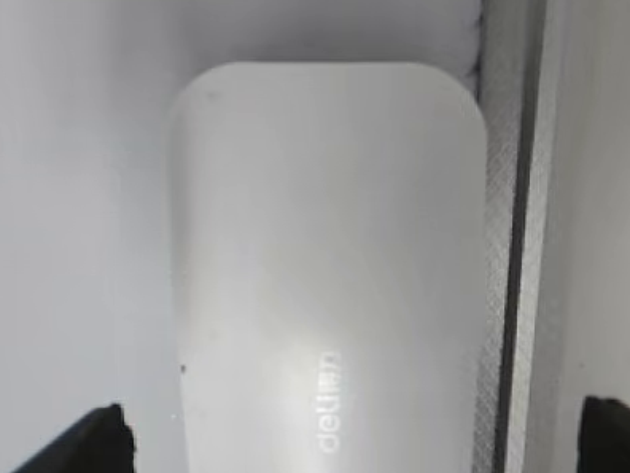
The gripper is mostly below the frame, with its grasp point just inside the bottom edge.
<question>In which direction and by how much should the end effector translate sideways to align with the frame rail seen at (509,338)?</question>
<answer>4.1 cm right</answer>
<question>Would the gripper still be short of the frame rail seen at (509,338) after advancing 10 cm in the direction it points? (yes/no)</question>
<answer>no</answer>
